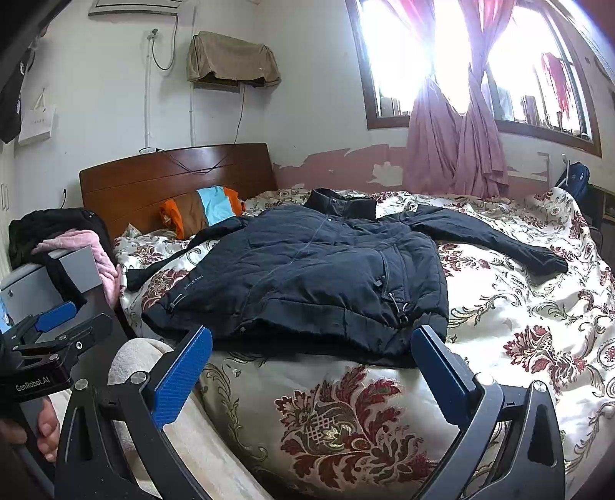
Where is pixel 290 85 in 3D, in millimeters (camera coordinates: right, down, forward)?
(-152, -1370, 1496)

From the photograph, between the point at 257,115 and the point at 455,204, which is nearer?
the point at 455,204

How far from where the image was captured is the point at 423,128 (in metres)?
1.13

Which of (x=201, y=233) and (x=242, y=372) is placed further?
(x=201, y=233)

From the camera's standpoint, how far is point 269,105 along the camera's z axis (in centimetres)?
165.7

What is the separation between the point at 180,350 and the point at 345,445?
16.8 centimetres

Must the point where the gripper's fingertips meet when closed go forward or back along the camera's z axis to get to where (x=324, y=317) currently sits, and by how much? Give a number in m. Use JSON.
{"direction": "forward", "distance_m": 0.110}

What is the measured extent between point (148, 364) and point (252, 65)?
2.00 meters

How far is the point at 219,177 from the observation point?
1411 millimetres

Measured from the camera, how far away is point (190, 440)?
145 millimetres

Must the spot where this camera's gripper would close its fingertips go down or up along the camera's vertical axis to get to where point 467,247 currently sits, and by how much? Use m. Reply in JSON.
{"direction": "up", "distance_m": 0.060}

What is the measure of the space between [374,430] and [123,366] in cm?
26.9

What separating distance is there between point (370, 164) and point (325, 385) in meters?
1.50

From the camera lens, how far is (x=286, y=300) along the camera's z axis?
0.867ft

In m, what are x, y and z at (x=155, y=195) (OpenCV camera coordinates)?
(-0.838, -0.345, 1.060)

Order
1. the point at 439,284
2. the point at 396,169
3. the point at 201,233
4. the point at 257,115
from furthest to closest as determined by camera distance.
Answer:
1. the point at 257,115
2. the point at 396,169
3. the point at 201,233
4. the point at 439,284

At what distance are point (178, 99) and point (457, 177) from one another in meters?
1.79

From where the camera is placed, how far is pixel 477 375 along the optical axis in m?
0.06

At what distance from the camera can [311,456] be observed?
161 mm

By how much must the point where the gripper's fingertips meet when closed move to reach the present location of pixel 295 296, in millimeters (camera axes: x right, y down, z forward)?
(-16, 6, 139)

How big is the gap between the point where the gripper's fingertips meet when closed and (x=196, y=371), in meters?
0.07

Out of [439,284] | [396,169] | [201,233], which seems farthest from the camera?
[396,169]

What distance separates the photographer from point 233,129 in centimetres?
150.4

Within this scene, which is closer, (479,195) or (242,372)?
(242,372)

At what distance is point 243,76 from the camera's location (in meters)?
1.31

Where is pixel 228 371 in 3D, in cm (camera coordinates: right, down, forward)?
(-10.9, 15.0, 28.0)

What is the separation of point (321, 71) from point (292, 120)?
0.47 meters
